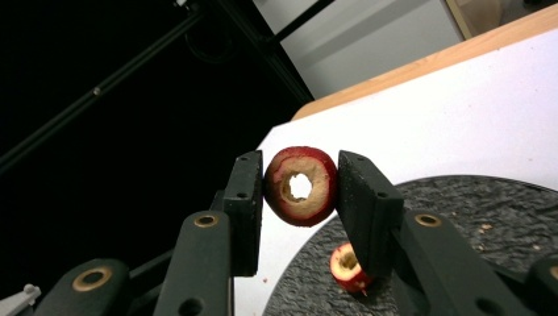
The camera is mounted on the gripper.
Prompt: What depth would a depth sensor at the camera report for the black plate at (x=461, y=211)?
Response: About 6.8 inches

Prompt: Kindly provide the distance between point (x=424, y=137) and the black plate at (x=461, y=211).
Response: About 4.5 inches

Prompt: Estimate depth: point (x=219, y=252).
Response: About 2.3 inches

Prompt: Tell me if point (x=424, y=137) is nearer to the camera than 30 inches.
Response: Yes

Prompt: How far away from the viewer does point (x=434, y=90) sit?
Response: About 12.4 inches

